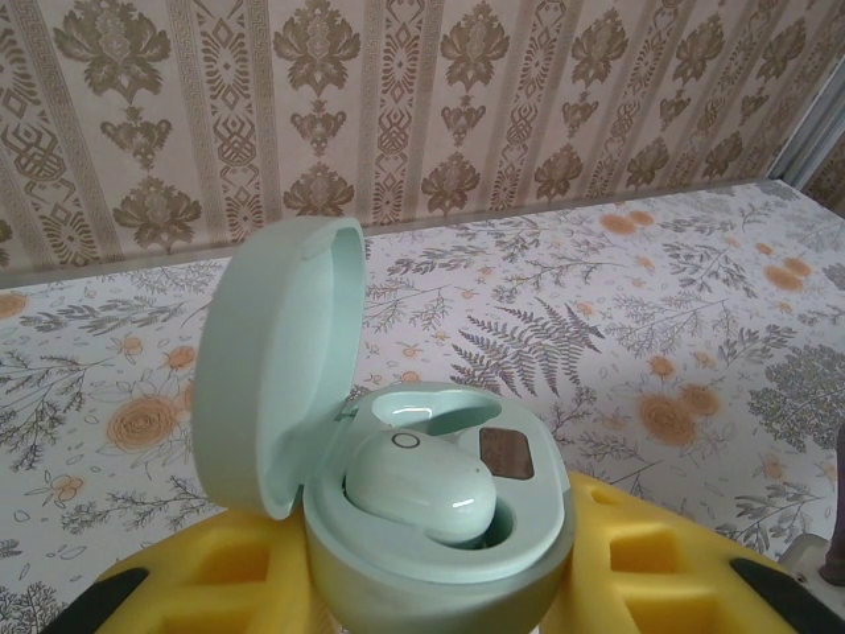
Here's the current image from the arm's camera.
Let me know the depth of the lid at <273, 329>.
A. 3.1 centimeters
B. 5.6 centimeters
B. 5.6 centimeters
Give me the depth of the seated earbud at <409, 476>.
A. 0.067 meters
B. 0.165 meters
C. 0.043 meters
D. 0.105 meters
A. 0.067 meters
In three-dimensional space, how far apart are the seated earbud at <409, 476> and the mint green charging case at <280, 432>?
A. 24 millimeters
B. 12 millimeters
A. 24 millimeters
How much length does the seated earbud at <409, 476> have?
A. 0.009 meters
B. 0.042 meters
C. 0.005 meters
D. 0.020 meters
D. 0.020 meters
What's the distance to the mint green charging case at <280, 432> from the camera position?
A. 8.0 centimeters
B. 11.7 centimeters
A. 8.0 centimeters
